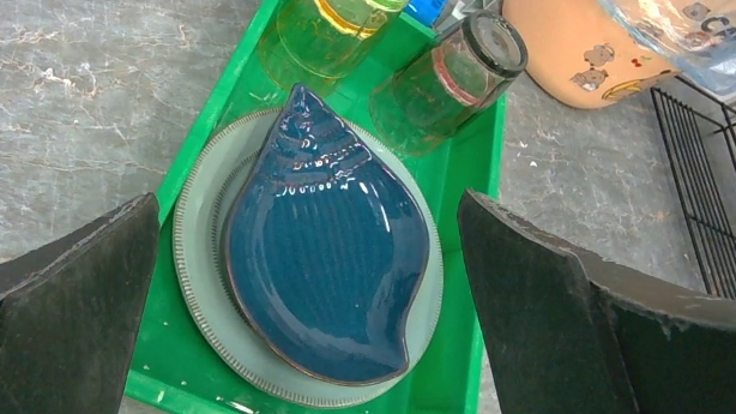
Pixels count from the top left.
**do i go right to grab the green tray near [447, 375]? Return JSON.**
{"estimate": true}

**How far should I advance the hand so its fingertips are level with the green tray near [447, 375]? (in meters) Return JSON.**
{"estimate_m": 0.024}

